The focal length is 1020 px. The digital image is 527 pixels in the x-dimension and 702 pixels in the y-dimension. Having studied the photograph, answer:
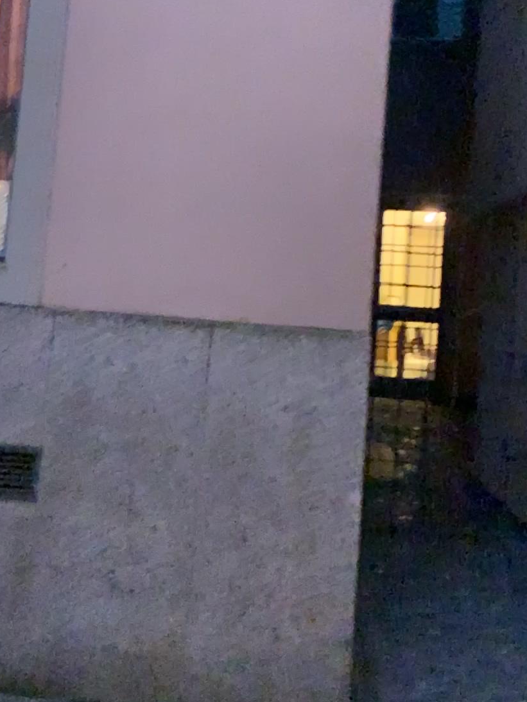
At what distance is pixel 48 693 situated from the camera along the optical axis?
3757mm

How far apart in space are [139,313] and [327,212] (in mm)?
820

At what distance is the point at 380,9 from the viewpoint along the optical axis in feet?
12.9

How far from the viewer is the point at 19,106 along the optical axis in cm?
397

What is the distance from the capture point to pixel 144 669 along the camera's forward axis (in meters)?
3.78

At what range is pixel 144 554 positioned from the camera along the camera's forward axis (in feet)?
12.5

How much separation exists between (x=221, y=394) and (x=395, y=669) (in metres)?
1.36

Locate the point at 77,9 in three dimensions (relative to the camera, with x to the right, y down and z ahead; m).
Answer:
(-0.74, -1.36, 3.95)

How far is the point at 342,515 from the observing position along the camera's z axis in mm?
3823

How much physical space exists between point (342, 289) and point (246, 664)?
141 cm

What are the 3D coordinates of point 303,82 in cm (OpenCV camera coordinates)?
(16, -105, 392)

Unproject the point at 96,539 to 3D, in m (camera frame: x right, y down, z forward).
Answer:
(-0.62, 0.70, 3.82)

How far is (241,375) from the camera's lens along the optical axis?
3854 mm

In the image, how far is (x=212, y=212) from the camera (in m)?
3.91

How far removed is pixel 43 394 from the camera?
3867mm
